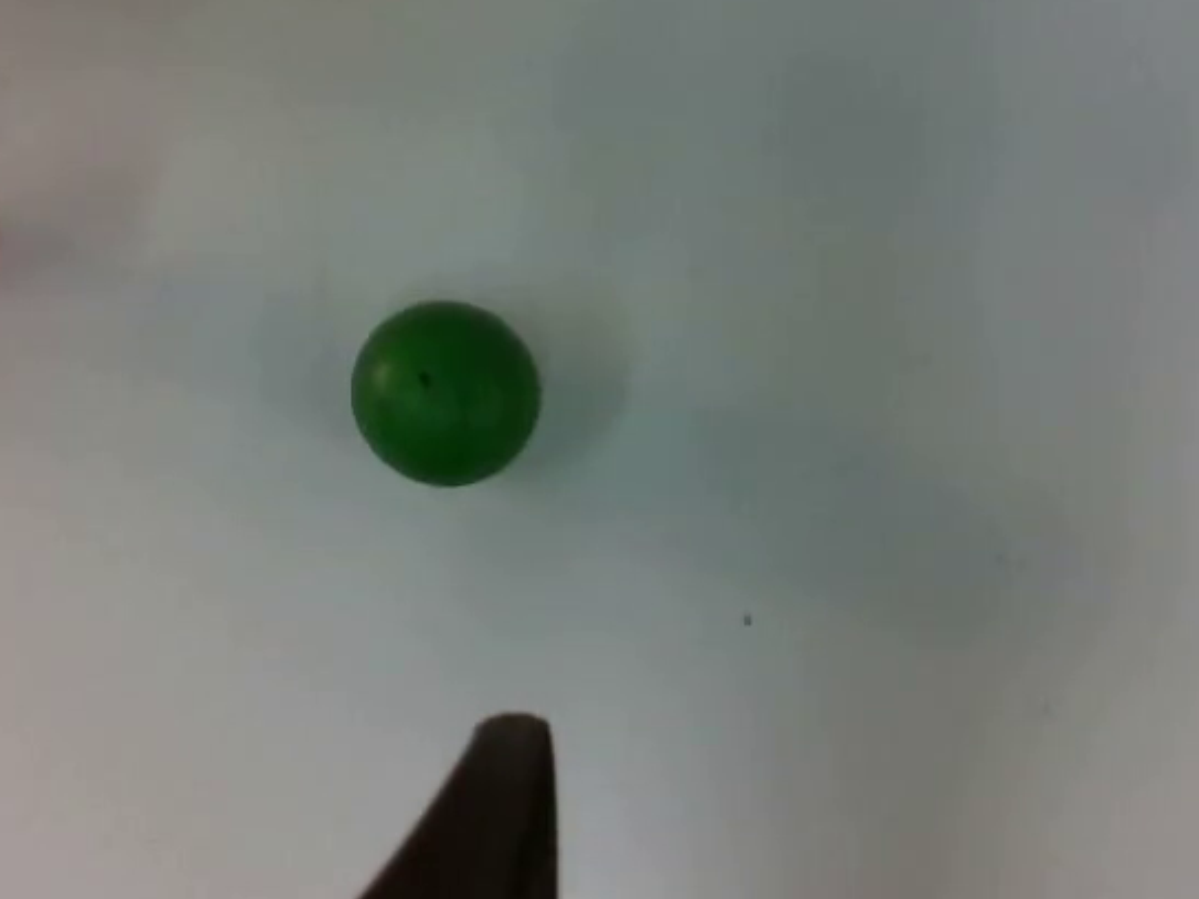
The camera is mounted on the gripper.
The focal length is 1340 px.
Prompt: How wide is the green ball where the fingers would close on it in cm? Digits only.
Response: 4.4

